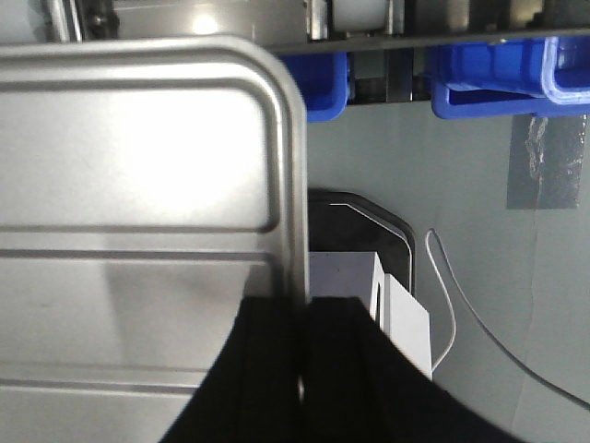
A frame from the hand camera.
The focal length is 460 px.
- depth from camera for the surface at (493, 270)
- 973 millimetres
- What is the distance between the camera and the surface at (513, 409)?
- 1234 millimetres
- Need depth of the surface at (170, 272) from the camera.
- 137 millimetres
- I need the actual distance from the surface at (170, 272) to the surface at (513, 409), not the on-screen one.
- 1369 millimetres
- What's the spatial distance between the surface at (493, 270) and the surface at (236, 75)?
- 978 millimetres
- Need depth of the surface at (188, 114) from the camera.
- 120 millimetres
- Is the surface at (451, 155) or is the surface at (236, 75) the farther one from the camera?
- the surface at (451, 155)
